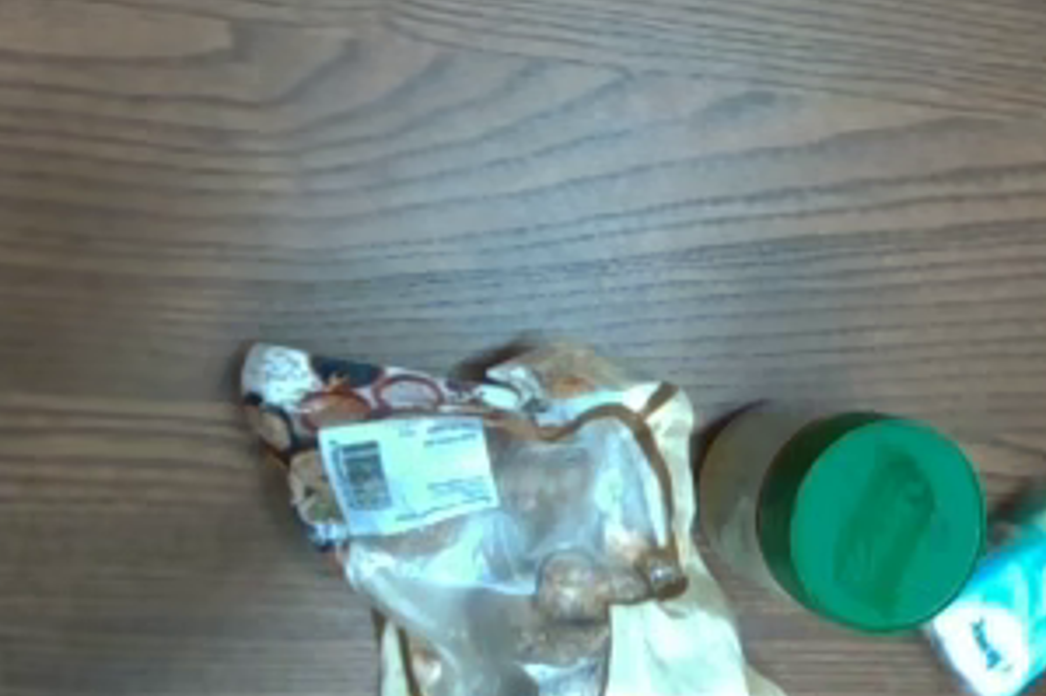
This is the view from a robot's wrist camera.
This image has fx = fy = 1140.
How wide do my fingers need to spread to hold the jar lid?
6.9 cm
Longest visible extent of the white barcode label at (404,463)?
4.8 cm
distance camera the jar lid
34.1 cm
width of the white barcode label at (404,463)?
3.3 cm
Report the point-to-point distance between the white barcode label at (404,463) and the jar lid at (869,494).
14.0 cm
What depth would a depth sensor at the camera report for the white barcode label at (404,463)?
34.6 cm
